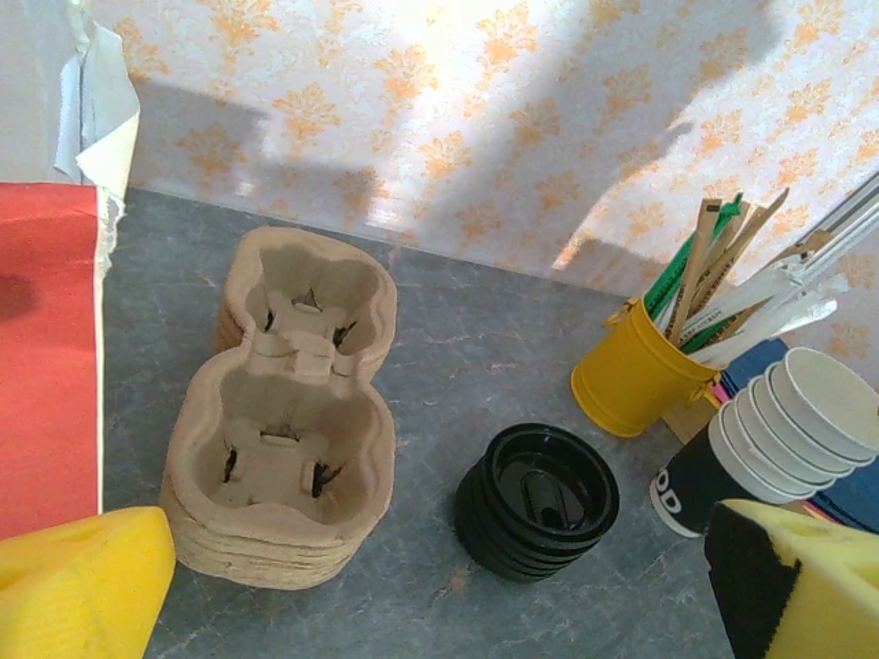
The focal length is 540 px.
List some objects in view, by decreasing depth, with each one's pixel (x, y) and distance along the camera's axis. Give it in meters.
- yellow metal bucket: [628, 382], 0.493 m
- paper cup: [684, 493], 0.462 m
- paper cup: [740, 429], 0.422 m
- wooden stir stick: [710, 209], 0.416 m
- paper cup: [757, 398], 0.414 m
- paper cup: [823, 396], 0.406 m
- paper cup: [793, 435], 0.394 m
- black plastic cup lid: [544, 477], 0.374 m
- red paper bag: [50, 440], 0.143 m

